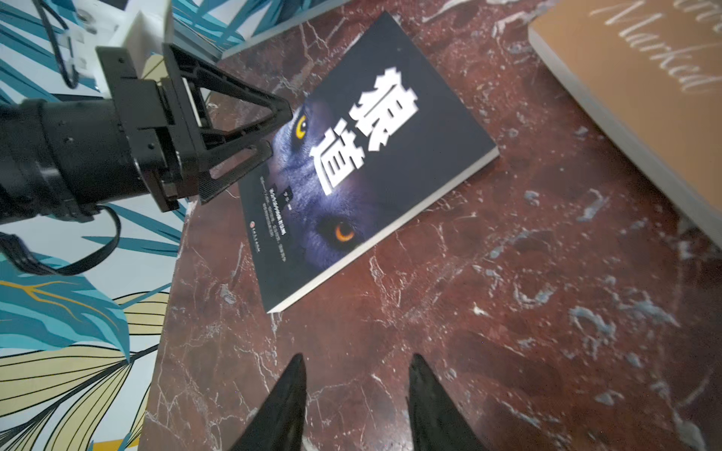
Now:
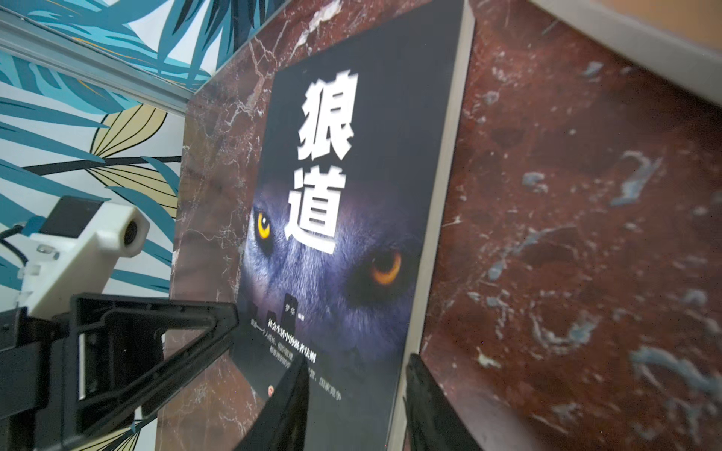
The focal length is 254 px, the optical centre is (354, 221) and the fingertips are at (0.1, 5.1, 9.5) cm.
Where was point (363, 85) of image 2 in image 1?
[418, 115]
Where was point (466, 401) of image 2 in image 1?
[459, 336]
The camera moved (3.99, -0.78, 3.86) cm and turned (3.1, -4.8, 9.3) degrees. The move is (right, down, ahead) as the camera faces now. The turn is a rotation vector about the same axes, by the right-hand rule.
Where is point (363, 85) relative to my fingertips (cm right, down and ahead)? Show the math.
Match in image 1: (418, 115)
Lens distortion: small
Corrected for the turn = (418, 115) rotated by (-3.1, 4.8, -9.3) degrees = (422, 118)
Shift in x = 422 - 363 = 59 px
Pixels from centre = 422 - 354 = 68 px
Depth = (focal length · move right - pixels from centre · move ahead) / shift = (254 · 3.99 - 68 · 3.86) / 59 = (1013.46 - 262.48) / 59 = 750.98 / 59 = 12.7 cm
Right of the camera ≈ 0.5 cm
Down from the camera ≈ -6.3 cm
From the fingertips = (right, down, depth) - fingertips = (0.5, -6.3, 12.7) - (0.1, 5.1, 9.5) = (0.4, -11.4, 3.2) cm
Between the fingers? no
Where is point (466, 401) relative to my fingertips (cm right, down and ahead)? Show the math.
Match in image 1: (459, 336)
Lens distortion: small
Corrected for the turn = (459, 336) rotated by (-3.1, 4.8, -9.3) degrees = (508, 337)
Shift in y = 337 - 401 = -64 px
Pixels from centre = 337 - 221 = 116 px
Depth = (focal length · move down - pixels from centre · move ahead) / shift = (254 · (-0.78) - 116 · 3.86) / (-64) = (-198.12 - 447.76) / (-64) = -645.88 / (-64) = 10.1 cm
Right of the camera ≈ 4.5 cm
Down from the camera ≈ 6.7 cm
From the fingertips = (right, down, depth) - fingertips = (4.5, 6.7, 10.1) - (0.1, 5.1, 9.5) = (4.4, 1.6, 0.6) cm
Between the fingers? maybe
